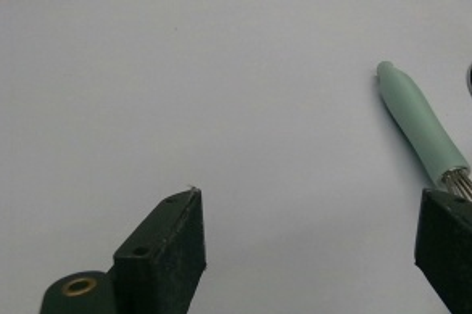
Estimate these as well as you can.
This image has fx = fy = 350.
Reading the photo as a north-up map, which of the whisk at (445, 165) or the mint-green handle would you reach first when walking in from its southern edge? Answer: The whisk
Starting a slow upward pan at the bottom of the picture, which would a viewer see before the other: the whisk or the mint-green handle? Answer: The whisk
